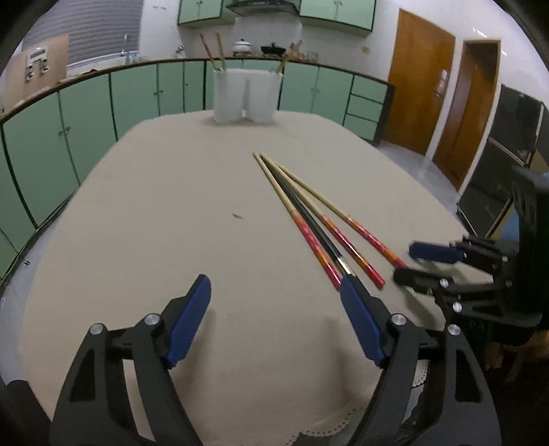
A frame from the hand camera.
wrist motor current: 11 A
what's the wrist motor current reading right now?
the wrist motor current is 11 A.
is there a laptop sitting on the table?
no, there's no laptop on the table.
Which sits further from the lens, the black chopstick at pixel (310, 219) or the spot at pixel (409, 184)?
spot at pixel (409, 184)
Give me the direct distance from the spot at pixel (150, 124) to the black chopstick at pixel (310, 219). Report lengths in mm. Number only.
470
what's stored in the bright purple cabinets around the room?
can't tell, and the cabinets are green, not purple
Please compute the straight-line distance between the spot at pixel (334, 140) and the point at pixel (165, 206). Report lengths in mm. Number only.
358
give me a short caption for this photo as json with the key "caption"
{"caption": "a black robot gripper over a beige table in a kitchen"}
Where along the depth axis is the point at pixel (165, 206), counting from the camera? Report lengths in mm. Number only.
194
